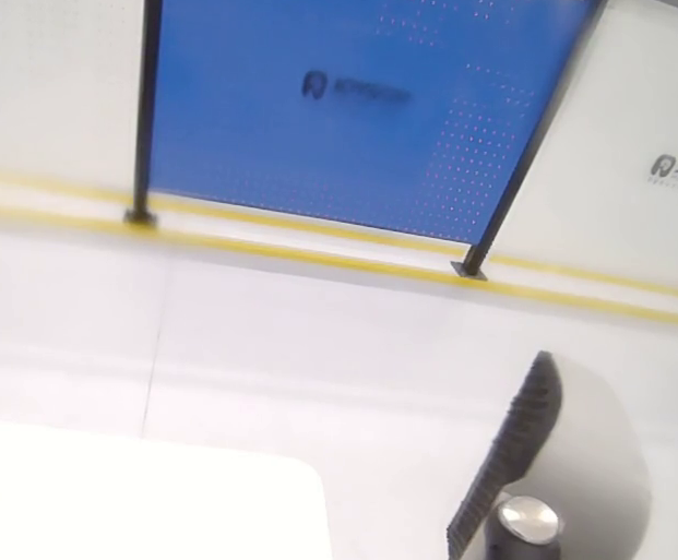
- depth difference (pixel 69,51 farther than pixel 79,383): 0.55 m
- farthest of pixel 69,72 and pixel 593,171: pixel 593,171
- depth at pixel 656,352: 2.25 m
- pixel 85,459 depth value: 0.40 m
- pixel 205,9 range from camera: 1.84 m
